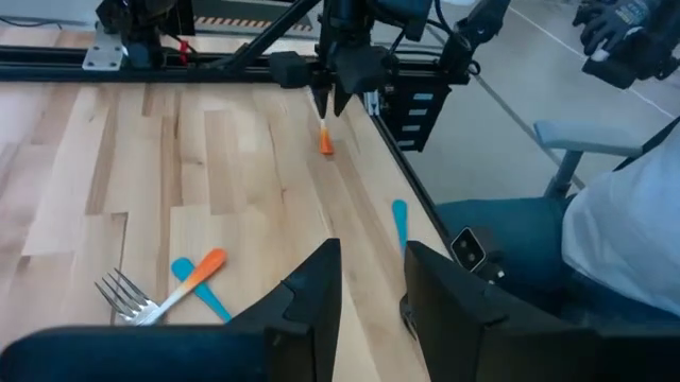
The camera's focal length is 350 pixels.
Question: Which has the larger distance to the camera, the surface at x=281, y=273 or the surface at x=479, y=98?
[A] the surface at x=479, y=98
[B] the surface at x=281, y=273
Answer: A

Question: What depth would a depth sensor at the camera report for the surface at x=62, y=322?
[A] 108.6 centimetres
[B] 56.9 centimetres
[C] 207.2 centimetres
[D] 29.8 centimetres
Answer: D

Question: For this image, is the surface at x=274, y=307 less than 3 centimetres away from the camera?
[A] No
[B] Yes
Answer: A

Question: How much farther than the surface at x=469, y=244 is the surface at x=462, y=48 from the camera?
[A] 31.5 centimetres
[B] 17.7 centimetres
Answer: A

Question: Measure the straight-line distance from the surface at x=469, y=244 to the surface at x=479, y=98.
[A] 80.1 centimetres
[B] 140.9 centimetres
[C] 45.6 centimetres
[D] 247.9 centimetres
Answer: D

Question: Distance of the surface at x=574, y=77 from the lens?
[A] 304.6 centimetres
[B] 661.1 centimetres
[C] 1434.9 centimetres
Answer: A

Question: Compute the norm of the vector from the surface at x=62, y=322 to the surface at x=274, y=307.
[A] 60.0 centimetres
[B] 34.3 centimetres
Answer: B

